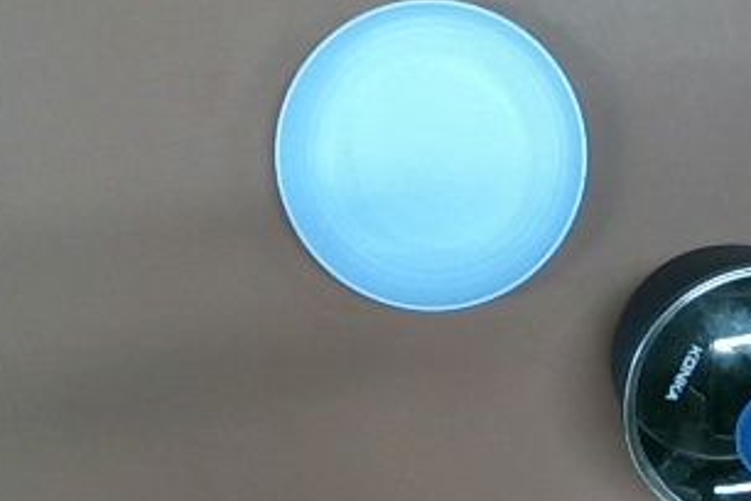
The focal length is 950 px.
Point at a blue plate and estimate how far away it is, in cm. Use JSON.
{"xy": [430, 153], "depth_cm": 62.5}
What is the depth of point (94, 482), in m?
0.67
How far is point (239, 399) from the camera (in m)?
0.66
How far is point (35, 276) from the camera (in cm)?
64.6
